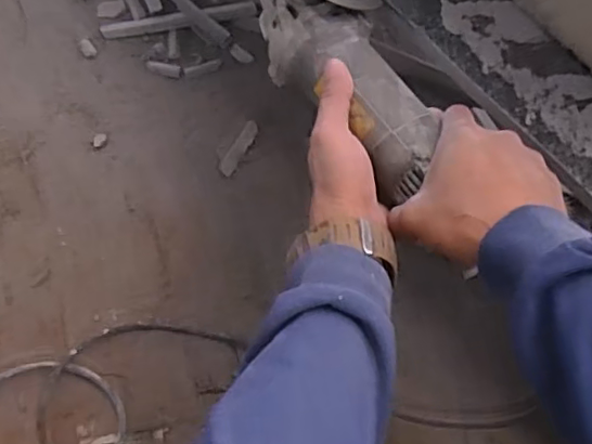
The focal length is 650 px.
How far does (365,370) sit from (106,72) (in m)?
0.524

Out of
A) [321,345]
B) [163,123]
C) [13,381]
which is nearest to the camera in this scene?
[321,345]

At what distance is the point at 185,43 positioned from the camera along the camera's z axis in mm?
747

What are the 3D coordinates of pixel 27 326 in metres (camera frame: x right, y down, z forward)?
(-0.268, 0.105, 0.639)

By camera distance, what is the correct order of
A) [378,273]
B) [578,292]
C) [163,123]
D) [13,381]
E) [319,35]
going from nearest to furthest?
[578,292]
[378,273]
[319,35]
[13,381]
[163,123]

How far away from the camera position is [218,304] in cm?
65.9

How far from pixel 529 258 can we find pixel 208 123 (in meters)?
0.461

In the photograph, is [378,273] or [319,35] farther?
[319,35]

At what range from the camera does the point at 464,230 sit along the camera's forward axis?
36.5cm

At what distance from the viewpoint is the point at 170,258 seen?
26.26 inches

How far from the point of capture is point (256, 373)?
1.120ft

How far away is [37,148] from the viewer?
695 mm

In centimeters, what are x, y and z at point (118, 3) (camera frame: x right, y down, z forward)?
(-21.1, -26.0, 75.2)

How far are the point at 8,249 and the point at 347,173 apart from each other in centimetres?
41.8

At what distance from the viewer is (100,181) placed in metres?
0.686

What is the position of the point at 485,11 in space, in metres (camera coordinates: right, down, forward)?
(0.138, -0.154, 0.472)

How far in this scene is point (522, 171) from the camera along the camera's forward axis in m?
0.376

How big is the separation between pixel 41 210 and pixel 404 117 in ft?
1.402

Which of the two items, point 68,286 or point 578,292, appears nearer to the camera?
point 578,292

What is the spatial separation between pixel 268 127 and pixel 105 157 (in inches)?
7.13

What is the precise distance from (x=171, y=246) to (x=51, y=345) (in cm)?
15.3

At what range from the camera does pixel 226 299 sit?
0.660 meters

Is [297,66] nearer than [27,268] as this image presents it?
Yes
